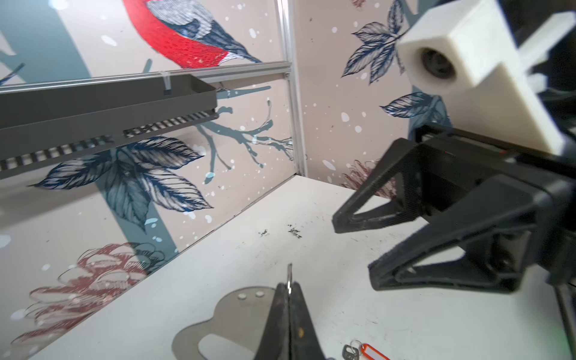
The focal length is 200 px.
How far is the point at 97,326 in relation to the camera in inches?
16.40

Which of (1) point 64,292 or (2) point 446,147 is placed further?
(1) point 64,292

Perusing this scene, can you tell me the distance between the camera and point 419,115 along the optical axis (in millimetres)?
562

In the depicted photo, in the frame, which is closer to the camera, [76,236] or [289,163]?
[76,236]

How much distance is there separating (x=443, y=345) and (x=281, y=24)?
2.904 feet

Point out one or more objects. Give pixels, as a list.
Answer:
- red-tagged keys [369, 353]

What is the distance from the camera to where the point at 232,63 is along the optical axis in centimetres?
63.2

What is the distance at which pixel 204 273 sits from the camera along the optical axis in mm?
496

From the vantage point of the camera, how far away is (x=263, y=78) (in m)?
0.724

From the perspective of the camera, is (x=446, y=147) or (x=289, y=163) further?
(x=289, y=163)

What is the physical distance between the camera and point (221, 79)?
22.63 inches

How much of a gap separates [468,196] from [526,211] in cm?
1.9

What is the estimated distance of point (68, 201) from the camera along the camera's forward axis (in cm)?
41.9

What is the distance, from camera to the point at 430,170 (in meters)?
0.143

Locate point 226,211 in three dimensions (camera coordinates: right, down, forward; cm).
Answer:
(-21.0, 11.9, 70.8)

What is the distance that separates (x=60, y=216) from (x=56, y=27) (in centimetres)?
33.8

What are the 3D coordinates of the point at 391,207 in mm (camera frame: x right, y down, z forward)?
(88, 25, 170)

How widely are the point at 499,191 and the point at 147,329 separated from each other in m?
0.551
